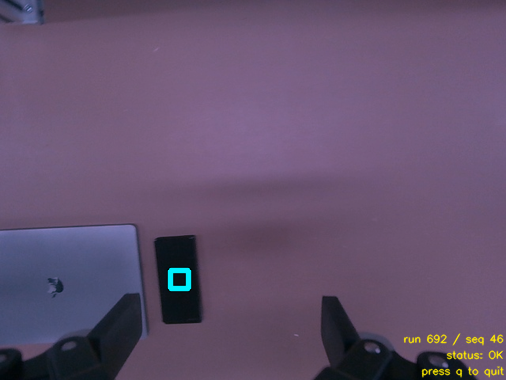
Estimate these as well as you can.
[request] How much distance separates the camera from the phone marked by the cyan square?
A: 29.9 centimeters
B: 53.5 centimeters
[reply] B
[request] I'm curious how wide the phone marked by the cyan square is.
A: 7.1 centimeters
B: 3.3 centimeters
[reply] A
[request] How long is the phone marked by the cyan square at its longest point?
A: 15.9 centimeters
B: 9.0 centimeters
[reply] A
